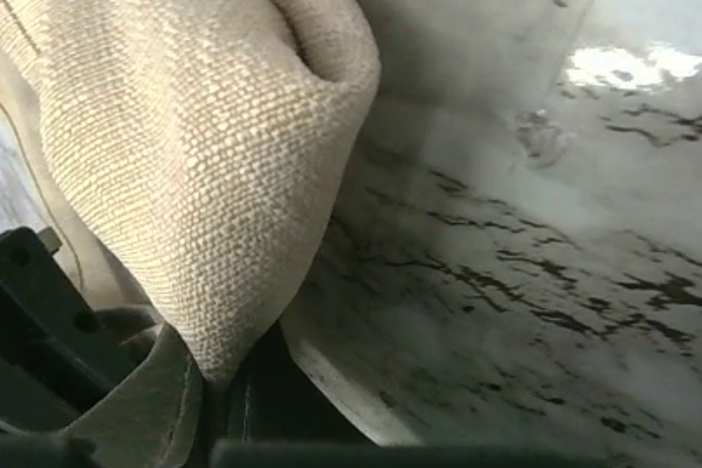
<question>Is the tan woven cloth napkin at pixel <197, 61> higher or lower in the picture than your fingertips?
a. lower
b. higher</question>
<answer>b.</answer>
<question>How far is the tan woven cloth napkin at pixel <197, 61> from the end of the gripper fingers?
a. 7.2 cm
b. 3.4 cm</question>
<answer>a.</answer>
